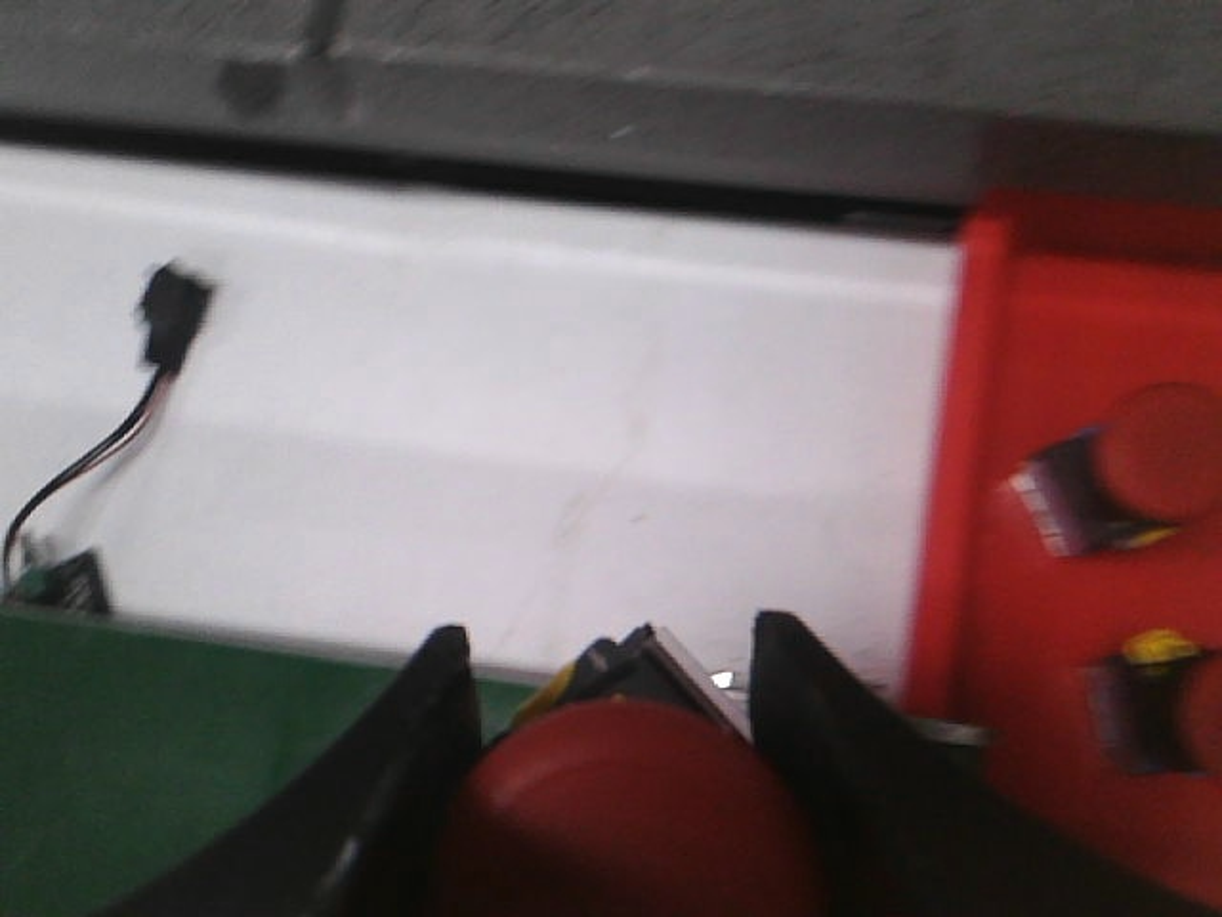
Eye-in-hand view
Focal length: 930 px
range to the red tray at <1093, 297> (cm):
33.7
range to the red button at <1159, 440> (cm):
25.1
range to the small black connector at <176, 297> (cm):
37.2
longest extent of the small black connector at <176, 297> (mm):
37
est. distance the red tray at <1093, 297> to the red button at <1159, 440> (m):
0.103
